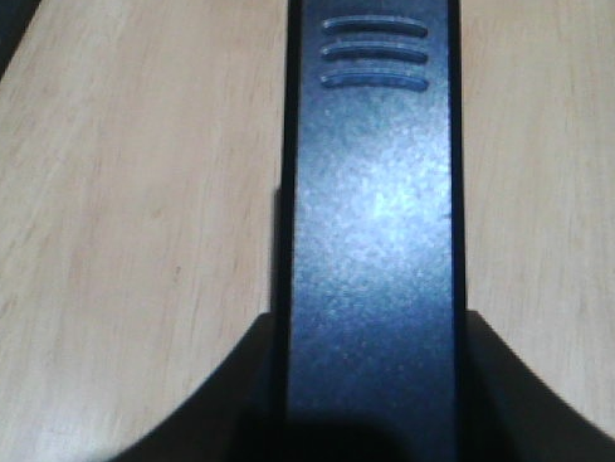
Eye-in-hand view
Euclidean distance, fingertips → the spot @ (374, 176)?
=> 4.0 cm
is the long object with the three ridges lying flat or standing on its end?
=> it's lying flat.
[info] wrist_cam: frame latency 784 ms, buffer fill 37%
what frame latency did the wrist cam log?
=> the frame latency was 784 ms.
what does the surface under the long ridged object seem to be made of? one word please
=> wood
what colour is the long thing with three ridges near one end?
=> dark blue to black
